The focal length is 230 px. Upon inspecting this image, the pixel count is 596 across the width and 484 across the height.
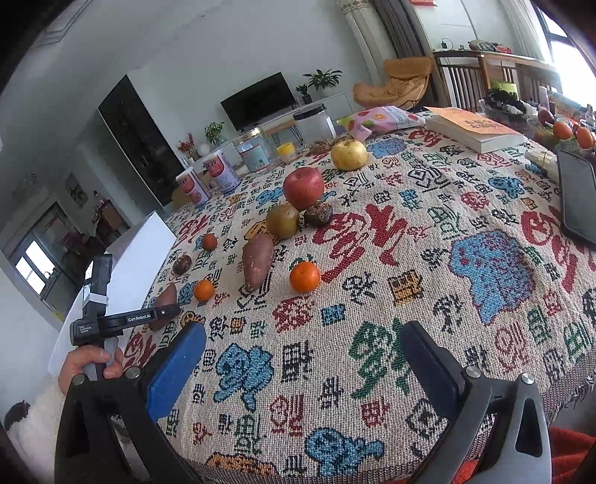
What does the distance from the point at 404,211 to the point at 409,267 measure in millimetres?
95

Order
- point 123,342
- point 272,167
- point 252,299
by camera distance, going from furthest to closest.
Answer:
point 272,167 > point 123,342 > point 252,299

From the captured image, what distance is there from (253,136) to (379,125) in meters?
0.321

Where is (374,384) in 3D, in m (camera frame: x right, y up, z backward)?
(0.057, -0.100, -0.153)

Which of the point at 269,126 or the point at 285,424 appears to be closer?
the point at 285,424

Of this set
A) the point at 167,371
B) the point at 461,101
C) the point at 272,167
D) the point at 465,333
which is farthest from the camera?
the point at 461,101

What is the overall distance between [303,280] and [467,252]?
0.594 feet

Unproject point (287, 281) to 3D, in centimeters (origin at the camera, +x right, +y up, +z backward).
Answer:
(-1.7, -3.0, -27.7)

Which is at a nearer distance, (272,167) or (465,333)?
(465,333)

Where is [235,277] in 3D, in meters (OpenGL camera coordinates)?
(-0.095, -0.030, -0.325)

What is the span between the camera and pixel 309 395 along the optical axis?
0.168 m

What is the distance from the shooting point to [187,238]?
51.8 centimetres

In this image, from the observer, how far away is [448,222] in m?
0.230

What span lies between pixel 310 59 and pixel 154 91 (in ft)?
7.192

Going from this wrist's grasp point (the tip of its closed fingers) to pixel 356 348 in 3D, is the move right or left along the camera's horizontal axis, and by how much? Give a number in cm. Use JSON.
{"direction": "right", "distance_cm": 4.7}

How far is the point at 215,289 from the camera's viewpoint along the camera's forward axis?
1.070 feet

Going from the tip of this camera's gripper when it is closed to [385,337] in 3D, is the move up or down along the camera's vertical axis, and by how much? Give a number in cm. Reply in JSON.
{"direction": "down", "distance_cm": 3.2}

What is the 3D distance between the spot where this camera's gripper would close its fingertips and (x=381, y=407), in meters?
0.097

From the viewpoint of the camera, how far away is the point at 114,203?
321.7 cm

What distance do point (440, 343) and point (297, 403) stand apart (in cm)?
12.8

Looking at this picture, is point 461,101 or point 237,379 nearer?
point 237,379

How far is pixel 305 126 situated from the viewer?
51.4cm

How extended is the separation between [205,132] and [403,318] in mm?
3319

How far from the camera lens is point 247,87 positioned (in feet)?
7.370

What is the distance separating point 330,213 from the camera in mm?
321

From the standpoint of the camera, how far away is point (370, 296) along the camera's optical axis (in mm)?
217

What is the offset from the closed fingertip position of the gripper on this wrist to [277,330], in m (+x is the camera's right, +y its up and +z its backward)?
(-0.025, -0.040, -0.100)
